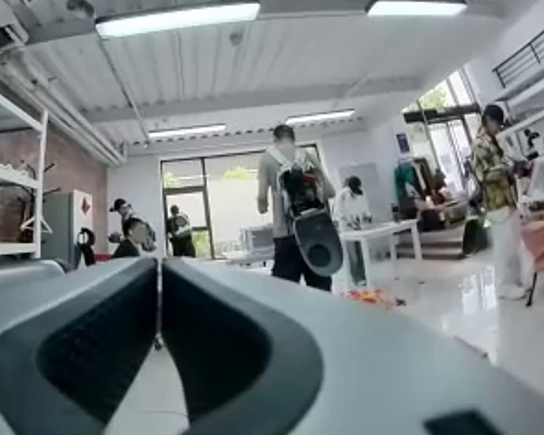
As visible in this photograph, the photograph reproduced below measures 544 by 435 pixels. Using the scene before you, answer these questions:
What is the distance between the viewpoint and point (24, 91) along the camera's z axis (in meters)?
1.731

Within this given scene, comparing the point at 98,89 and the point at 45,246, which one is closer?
the point at 45,246

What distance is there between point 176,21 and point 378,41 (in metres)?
2.760

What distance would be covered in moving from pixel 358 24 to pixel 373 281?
3302 mm

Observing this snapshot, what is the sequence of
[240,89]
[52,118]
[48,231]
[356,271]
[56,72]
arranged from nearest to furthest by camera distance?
[48,231], [56,72], [52,118], [240,89], [356,271]

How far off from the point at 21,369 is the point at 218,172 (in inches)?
229.58

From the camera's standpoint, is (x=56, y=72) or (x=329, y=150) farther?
(x=329, y=150)

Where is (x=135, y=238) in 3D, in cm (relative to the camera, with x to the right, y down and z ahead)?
(-134.1, 27.8, 269.4)

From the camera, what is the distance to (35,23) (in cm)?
136.7

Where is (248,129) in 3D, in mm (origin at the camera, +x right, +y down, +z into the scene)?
(-412, -1699, 5454)

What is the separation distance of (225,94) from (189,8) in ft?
7.696

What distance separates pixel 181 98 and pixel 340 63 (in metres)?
2.271

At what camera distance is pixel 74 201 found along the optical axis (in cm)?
222.3

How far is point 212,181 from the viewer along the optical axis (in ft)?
18.655

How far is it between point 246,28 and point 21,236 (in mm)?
2920

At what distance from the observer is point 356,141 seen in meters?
6.168

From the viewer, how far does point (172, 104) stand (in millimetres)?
3596

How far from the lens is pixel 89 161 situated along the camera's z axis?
161.50 inches

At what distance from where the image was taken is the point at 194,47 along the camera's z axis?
2.447 meters

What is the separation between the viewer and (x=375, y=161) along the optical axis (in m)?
6.266

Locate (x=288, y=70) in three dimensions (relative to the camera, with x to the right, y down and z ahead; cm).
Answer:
(32.3, -187.0, 348.1)

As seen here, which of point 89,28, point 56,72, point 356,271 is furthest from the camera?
point 356,271

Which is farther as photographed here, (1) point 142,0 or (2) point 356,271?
(2) point 356,271
